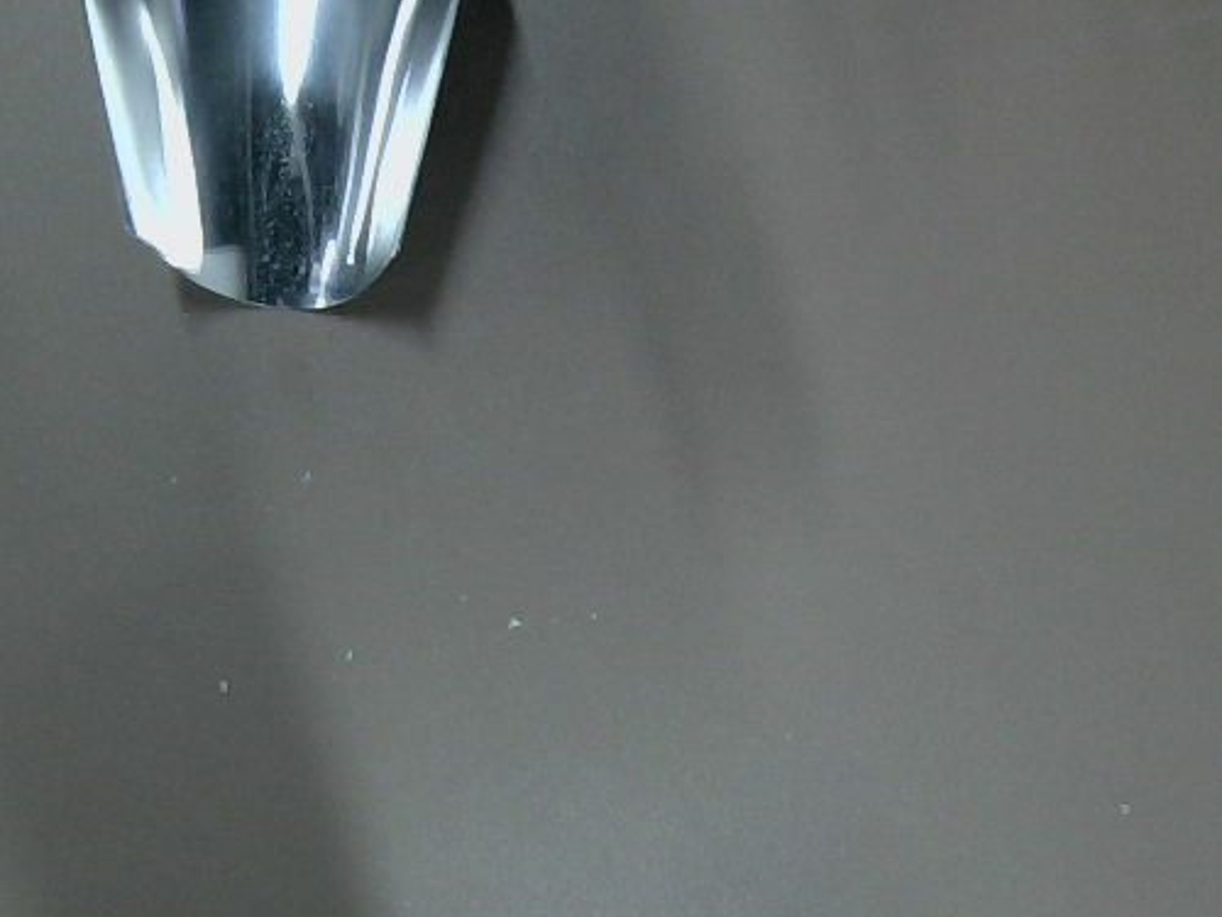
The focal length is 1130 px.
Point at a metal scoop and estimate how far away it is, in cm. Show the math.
Position in the image: (267, 84)
Edges: (113, 135), (426, 135)
Apparent size = 426 - 113 = 313 px
Physical size: about 7.7 cm
Distance from the camera = focal length * physical size / apparent size = 1130 * 7.7 / 313 = 27.8 cm
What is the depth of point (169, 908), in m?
0.316
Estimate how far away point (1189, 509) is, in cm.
31.7
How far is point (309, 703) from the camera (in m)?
0.314
